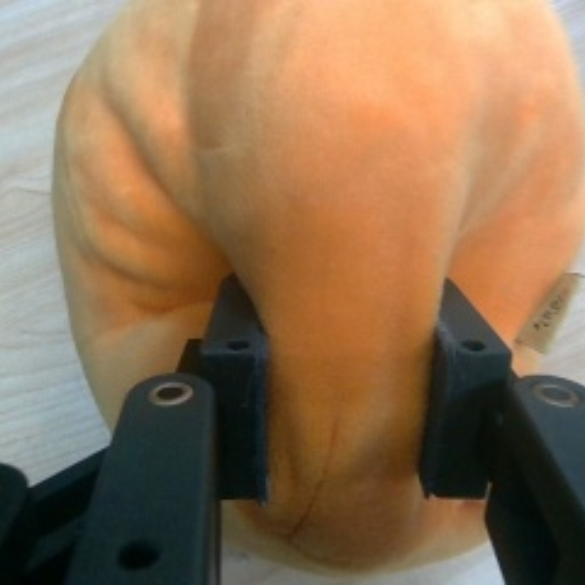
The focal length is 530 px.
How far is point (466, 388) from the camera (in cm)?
7.9
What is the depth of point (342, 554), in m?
0.094
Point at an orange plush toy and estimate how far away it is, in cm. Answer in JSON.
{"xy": [340, 184], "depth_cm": 8.3}
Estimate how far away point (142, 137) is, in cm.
9.7
